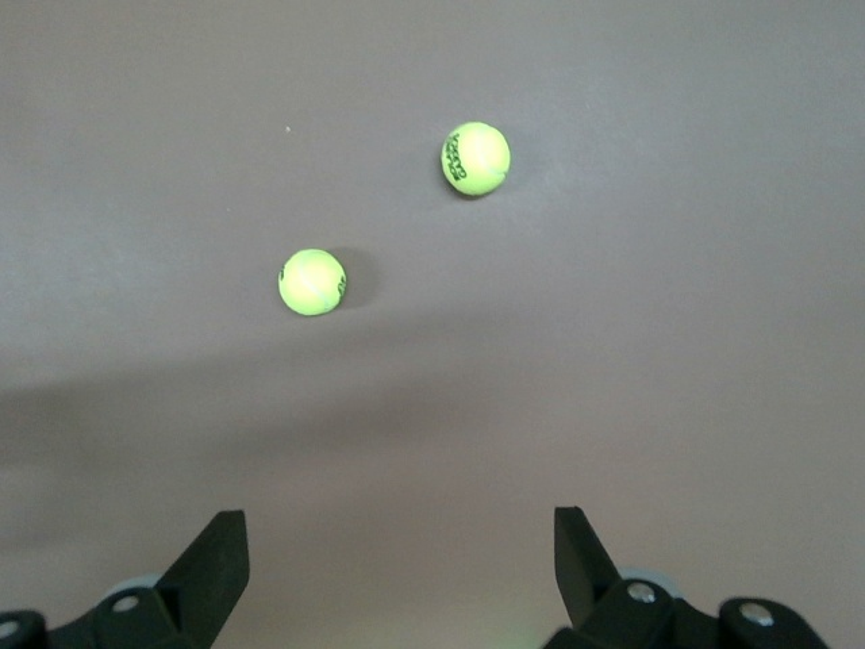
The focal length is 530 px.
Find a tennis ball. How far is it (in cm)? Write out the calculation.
Pixel: (476, 154)
Endpoints: (476, 122), (476, 195)
Apparent size = 195 - 122 = 73 px
Actual size ≈ 6.8 cm
Distance from the camera = focal length · actual size / apparent size = 530 · 6.8 / 73 = 49.4 cm
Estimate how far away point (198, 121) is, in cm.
55.1
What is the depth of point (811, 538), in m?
0.62
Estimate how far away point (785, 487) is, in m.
0.61
